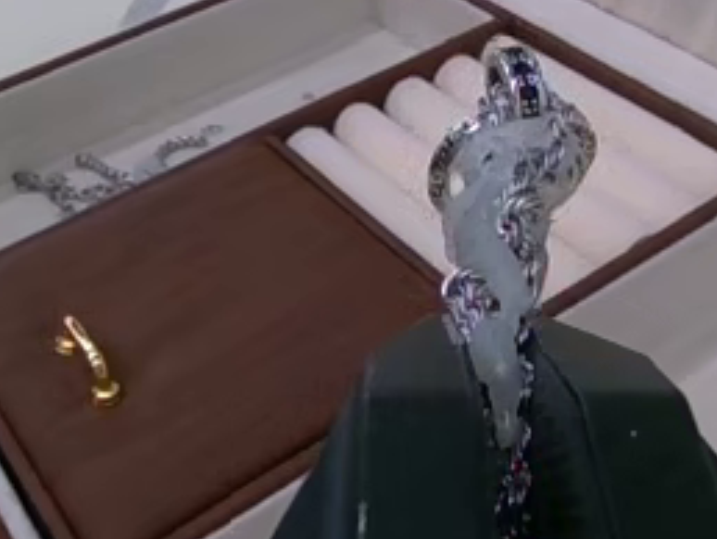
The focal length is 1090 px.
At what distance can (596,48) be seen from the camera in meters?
0.27

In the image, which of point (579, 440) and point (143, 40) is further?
point (143, 40)

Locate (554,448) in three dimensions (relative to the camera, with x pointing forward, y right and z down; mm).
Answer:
(76, 14, 13)

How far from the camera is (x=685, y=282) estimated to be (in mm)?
214

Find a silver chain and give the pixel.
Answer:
(498, 195)

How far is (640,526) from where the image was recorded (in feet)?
0.21

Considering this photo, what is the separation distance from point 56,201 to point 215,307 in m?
0.09

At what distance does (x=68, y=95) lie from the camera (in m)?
0.28

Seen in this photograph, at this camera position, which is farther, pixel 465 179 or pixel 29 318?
pixel 29 318

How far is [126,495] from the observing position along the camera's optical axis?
0.550 feet

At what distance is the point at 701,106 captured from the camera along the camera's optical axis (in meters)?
0.25

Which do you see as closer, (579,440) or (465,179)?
(579,440)

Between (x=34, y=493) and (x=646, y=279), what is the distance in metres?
0.12

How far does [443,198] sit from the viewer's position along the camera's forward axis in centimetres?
10.4

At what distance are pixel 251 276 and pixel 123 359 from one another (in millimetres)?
29

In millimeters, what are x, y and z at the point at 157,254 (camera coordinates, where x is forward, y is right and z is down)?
(213, -39, -3)

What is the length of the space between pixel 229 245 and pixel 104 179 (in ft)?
0.27

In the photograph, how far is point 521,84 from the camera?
0.11m
